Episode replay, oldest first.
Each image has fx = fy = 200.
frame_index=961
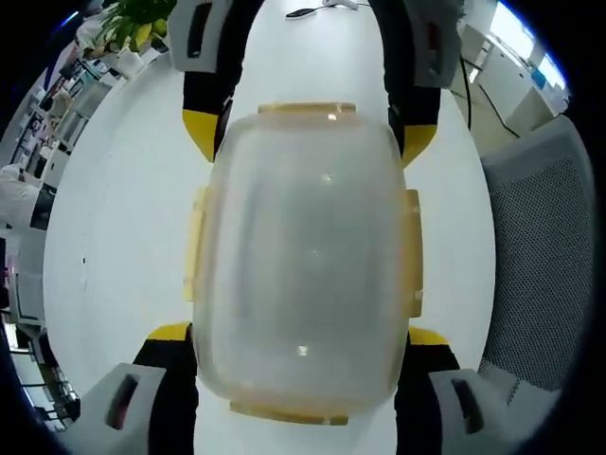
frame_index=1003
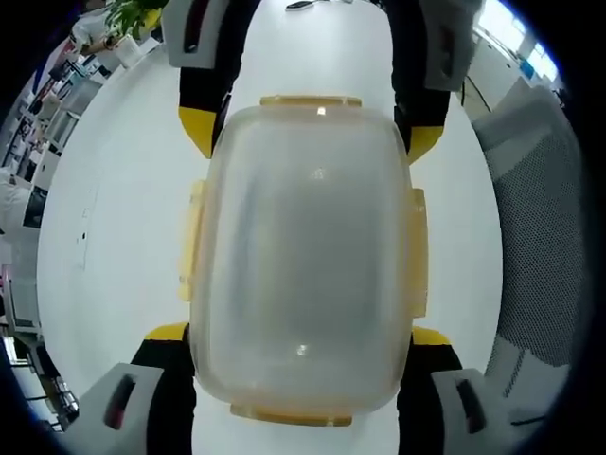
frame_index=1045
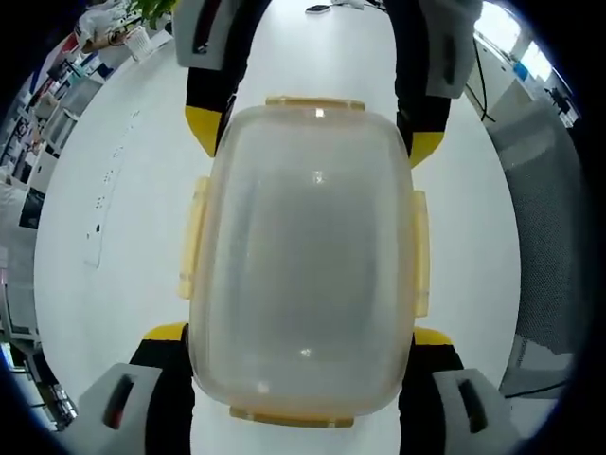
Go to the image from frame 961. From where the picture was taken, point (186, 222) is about 178 mm away.
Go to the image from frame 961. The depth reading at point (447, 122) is 176 mm.
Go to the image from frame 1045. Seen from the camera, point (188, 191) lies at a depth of 172 mm.
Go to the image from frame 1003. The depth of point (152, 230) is 169 mm.
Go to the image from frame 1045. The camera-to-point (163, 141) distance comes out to 190 mm.
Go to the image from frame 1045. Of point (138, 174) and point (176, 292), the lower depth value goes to point (176, 292).
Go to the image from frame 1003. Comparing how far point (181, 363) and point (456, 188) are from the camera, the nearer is point (181, 363).
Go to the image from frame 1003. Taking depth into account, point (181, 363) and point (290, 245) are 90 mm apart.
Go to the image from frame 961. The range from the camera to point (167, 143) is 208 mm.
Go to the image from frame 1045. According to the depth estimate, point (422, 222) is 112 mm from the camera.
